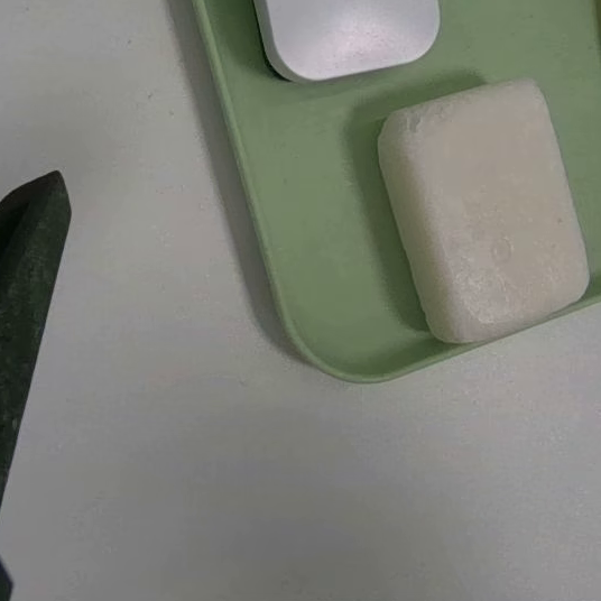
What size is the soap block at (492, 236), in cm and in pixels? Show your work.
Actual span ≈ 8.5 cm
Opposite edges: (452, 96), (519, 328)
Span in the image = sqrt((519 - 452)^2 + (328 - 96)^2) = 241 px
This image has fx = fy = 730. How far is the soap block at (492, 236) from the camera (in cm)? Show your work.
Distance from the camera = focal length * actual span / span in the image = 730 * 8.5 / 241 = 25.7 cm
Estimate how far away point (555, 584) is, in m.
0.292
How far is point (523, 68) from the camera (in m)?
0.286
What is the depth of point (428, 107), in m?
0.249
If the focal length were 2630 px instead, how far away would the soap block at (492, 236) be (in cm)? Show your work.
Distance from the camera = focal length * actual span / span in the image = 2630 * 8.5 / 241 = 92.8 cm
